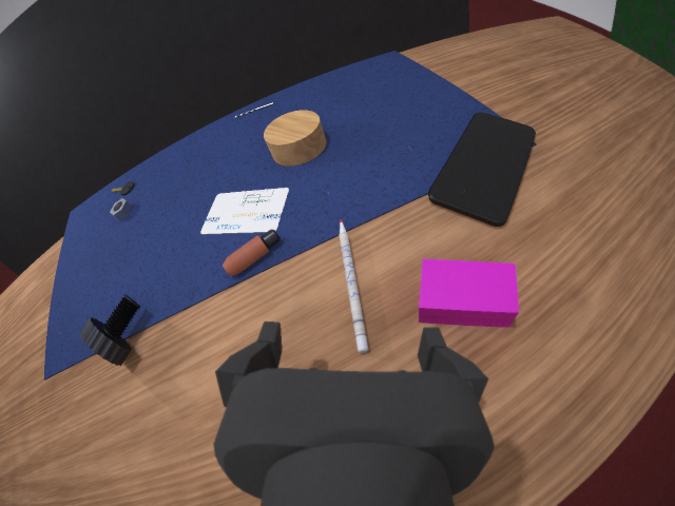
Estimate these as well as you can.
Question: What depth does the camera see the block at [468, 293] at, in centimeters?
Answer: 19.5 centimeters.

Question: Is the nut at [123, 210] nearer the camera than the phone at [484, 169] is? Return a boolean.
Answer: False

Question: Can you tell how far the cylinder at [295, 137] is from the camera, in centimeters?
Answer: 31.4 centimeters.

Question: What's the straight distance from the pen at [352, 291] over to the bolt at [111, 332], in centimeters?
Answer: 20.9 centimeters.

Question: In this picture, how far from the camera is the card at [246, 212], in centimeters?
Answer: 31.1 centimeters.

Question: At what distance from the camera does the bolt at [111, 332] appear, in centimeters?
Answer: 23.1 centimeters.

